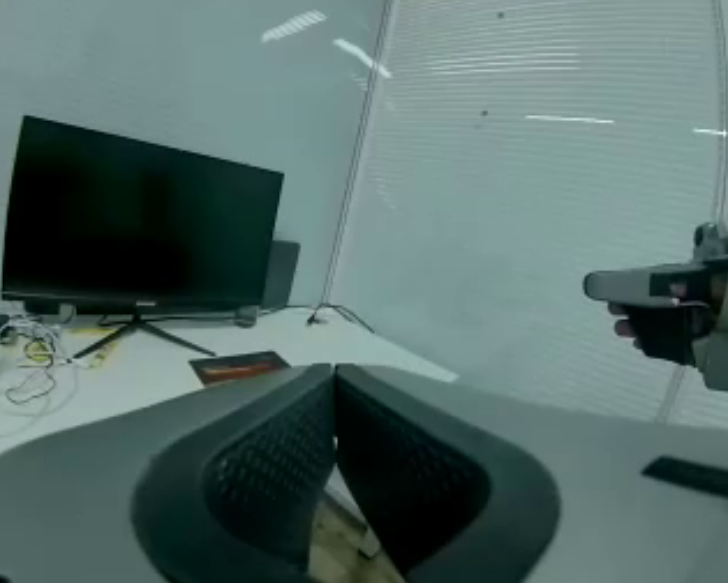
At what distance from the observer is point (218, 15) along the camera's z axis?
707mm

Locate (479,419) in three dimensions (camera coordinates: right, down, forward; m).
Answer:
(0.026, 0.030, 0.080)

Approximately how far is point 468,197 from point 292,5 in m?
0.855

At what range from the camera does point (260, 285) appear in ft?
2.995

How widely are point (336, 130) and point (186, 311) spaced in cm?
80.9

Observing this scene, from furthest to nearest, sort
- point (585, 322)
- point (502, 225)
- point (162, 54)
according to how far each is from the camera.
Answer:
1. point (502, 225)
2. point (585, 322)
3. point (162, 54)

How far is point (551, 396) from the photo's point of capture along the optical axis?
946mm

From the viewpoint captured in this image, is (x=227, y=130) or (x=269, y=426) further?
(x=227, y=130)

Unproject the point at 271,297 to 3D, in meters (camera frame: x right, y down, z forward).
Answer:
(-0.308, 0.026, 1.162)

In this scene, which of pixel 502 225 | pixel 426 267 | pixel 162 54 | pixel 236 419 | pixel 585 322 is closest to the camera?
pixel 236 419

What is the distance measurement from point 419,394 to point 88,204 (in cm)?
74.6

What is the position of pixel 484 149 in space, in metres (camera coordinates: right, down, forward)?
(0.384, -0.427, 0.997)

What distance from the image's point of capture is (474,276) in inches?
41.80

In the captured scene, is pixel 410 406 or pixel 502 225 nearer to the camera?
pixel 410 406

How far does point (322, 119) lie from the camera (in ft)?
3.665

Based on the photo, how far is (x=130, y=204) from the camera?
0.617 m

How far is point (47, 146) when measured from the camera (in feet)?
1.519

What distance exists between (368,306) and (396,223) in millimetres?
330

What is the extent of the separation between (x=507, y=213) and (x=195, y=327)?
37.22 inches

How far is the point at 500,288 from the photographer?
1.015 m

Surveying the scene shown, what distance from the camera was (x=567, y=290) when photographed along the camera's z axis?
0.896 metres

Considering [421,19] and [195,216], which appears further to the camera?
[421,19]

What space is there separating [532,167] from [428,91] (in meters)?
0.479
